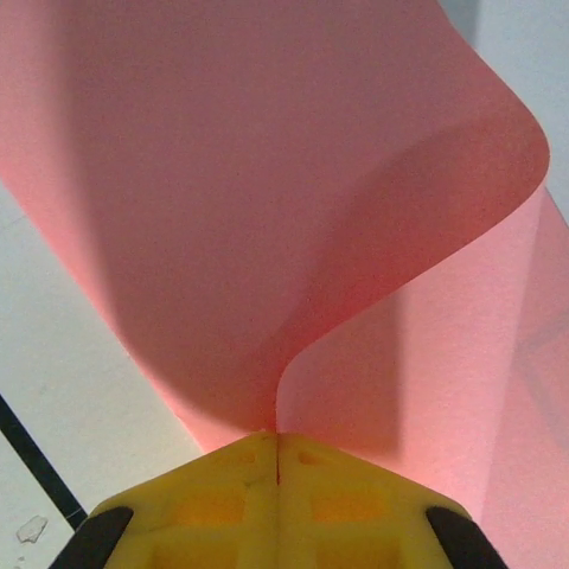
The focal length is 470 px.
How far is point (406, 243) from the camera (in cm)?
10.5
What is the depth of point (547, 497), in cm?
11.2
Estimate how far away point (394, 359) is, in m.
0.104
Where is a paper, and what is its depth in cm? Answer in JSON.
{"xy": [293, 196], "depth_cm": 10.0}
